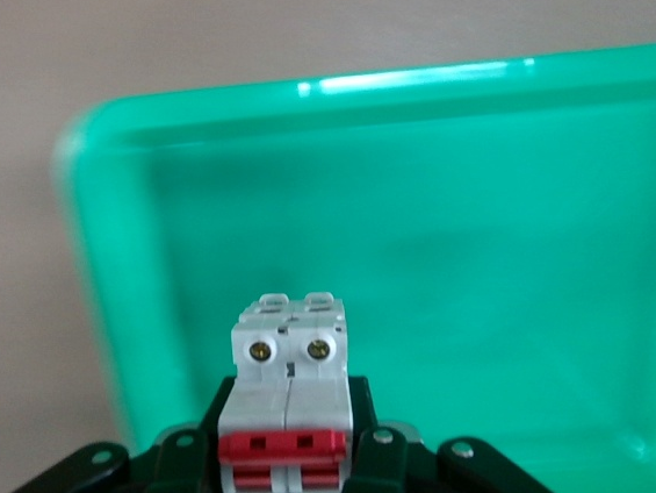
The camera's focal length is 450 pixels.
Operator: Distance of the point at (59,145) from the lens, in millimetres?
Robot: Approx. 228 millimetres.
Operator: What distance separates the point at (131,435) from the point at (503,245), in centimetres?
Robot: Approx. 23.4 centimetres.
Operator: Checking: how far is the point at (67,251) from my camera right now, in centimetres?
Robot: Approx. 24.5 centimetres.
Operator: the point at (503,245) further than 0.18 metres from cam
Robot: Yes.
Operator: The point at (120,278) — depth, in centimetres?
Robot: Approx. 22.6 centimetres.
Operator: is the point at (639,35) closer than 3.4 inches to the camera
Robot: No.
